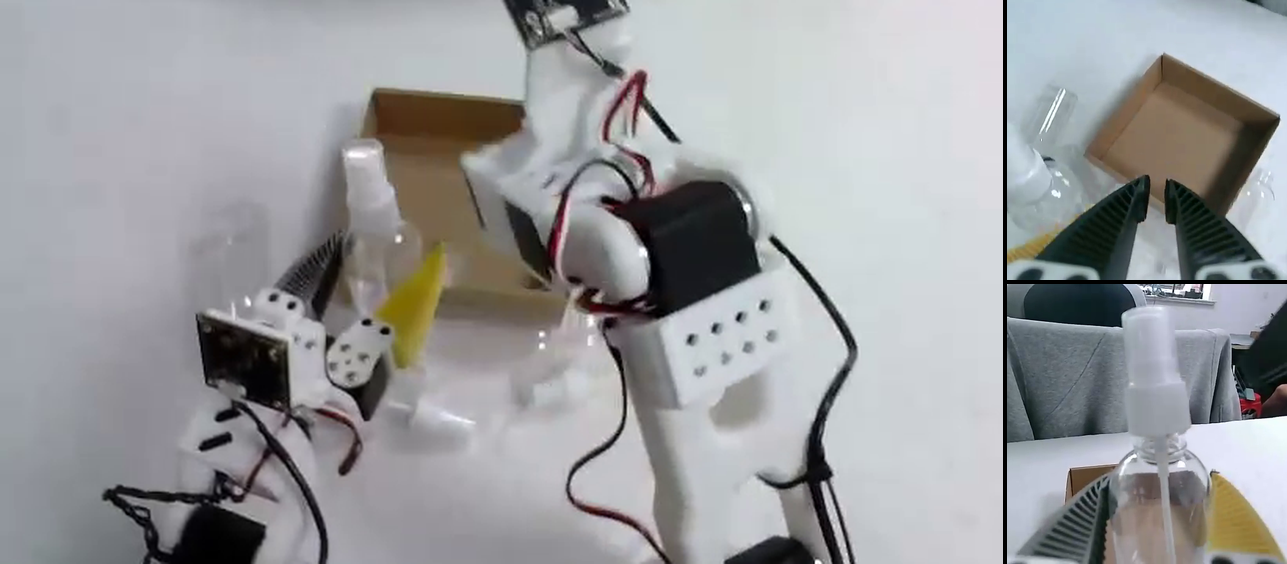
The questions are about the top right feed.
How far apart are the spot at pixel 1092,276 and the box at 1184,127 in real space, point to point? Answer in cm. 29.9 centimeters
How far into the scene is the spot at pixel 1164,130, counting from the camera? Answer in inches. 14.3 inches
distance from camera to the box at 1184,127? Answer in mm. 362 millimeters
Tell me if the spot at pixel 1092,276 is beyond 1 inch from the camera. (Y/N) Y
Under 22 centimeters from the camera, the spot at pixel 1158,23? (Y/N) N
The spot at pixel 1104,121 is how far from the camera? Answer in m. 0.376 meters
